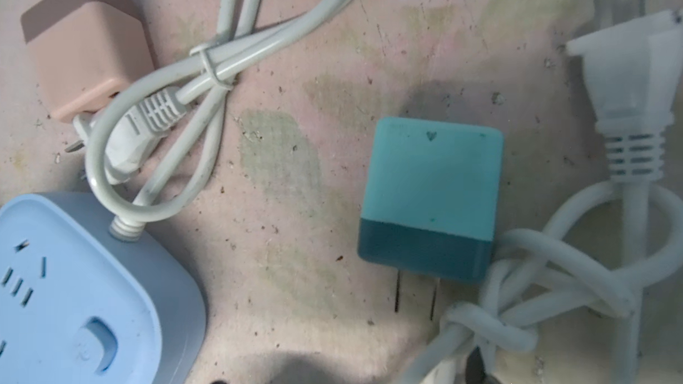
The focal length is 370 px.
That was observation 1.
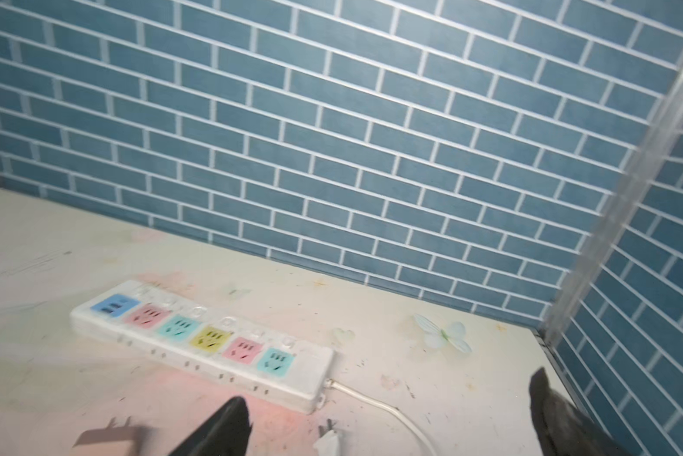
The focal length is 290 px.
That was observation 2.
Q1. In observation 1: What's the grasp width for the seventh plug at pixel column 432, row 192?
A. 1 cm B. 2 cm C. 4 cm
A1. C

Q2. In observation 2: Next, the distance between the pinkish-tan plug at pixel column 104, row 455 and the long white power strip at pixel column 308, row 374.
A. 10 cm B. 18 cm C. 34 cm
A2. B

